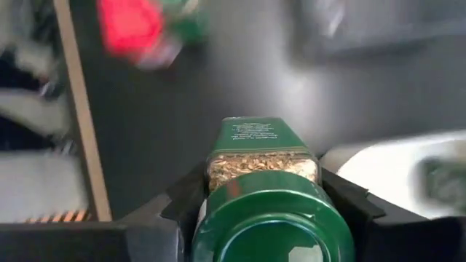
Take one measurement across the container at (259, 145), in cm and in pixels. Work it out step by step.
Actual span ≈ 3.6 cm
Edge pixels: (210, 155), (307, 149)
Span in pixels = √((307 - 210)² + (155 - 149)²) = 97 px
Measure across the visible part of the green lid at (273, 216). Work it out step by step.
Actual span ≈ 3.6 cm
Edge pixels: (206, 216), (340, 216)
Span in pixels = 340 - 206 = 134 px
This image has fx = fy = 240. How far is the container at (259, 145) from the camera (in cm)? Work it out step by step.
Depth = focal length · actual span / span in pixels = 240 · 3.6 / 97 = 8.9 cm
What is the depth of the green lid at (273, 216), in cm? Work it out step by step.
Depth = focal length · actual span / span in pixels = 240 · 3.6 / 134 = 6.4 cm
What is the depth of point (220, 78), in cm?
30.8
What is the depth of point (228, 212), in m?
0.062
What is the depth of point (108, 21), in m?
0.239
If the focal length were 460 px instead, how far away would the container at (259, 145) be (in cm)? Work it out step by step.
Depth = focal length · actual span / span in pixels = 460 · 3.6 / 97 = 17.1 cm
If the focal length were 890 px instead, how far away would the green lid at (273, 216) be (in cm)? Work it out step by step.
Depth = focal length · actual span / span in pixels = 890 · 3.6 / 134 = 23.9 cm
